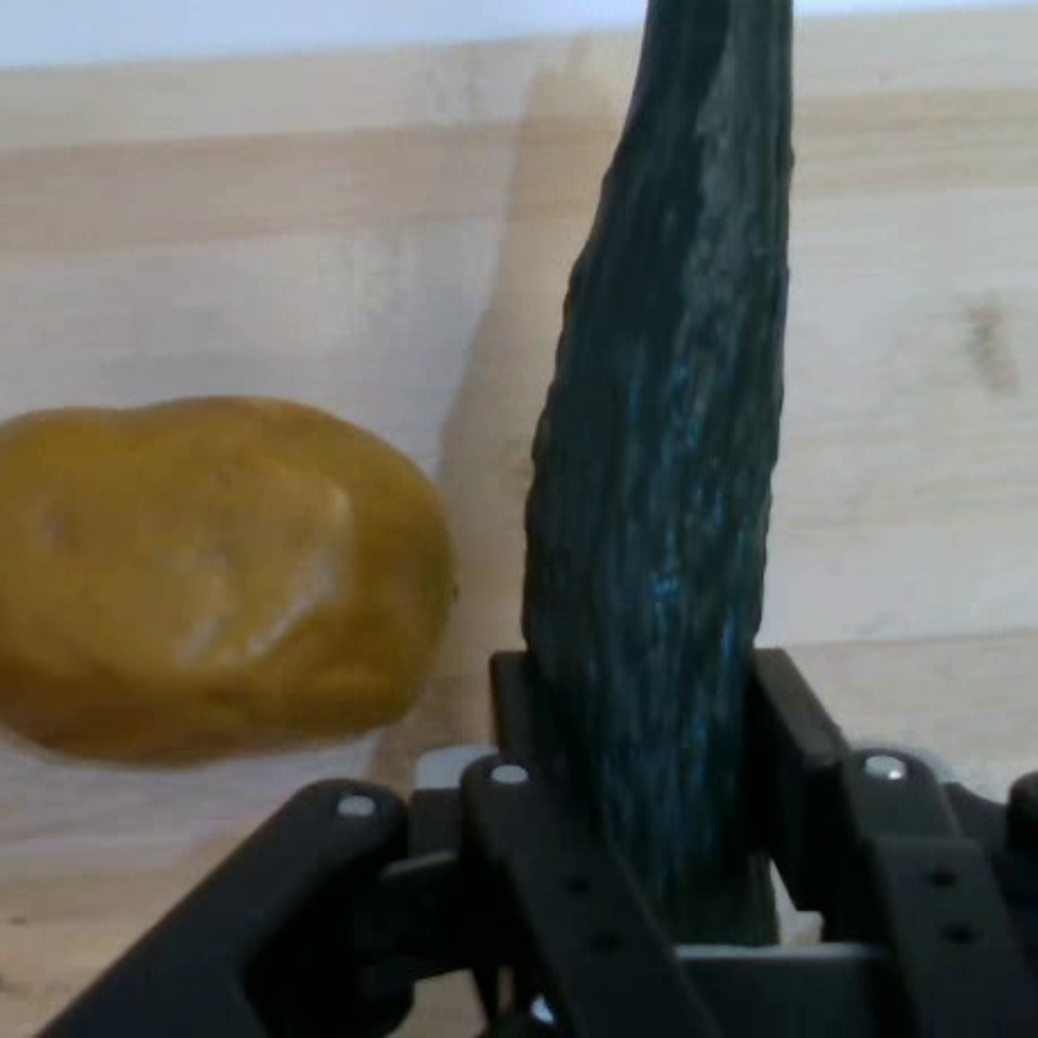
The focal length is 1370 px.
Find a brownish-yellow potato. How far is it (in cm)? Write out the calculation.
Pixel: (216, 574)
Opposite edges: (167, 403), (198, 757)
Apparent span = √((198 - 167)² + (757 - 403)²) = 355 px
Physical span ≈ 6.0 cm
Distance = focal length · physical span / apparent span = 1370 · 6.0 / 355 = 23.2 cm
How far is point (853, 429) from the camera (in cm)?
28.4
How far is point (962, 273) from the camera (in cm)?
29.4
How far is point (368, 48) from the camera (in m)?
0.31
